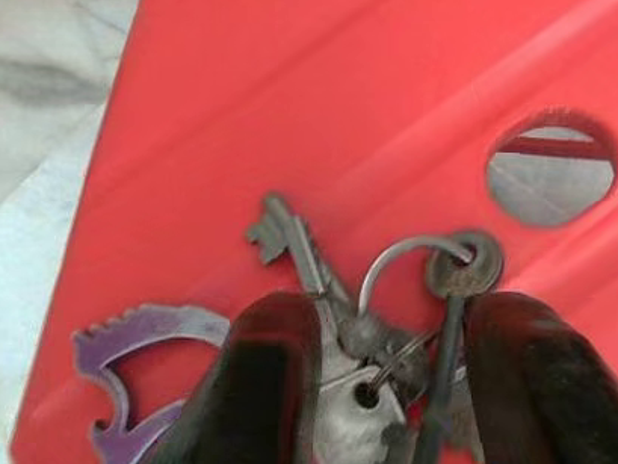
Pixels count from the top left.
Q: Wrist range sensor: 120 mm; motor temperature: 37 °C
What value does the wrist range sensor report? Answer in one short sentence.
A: The wrist range sensor reports 120 mm.
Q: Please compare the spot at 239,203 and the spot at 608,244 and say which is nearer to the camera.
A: the spot at 608,244
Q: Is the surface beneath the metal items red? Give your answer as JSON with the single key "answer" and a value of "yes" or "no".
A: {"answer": "yes"}
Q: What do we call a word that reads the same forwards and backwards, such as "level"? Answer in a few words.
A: A palindrome
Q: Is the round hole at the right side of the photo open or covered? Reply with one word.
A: Open
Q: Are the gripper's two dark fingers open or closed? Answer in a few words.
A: Open, with a gap between
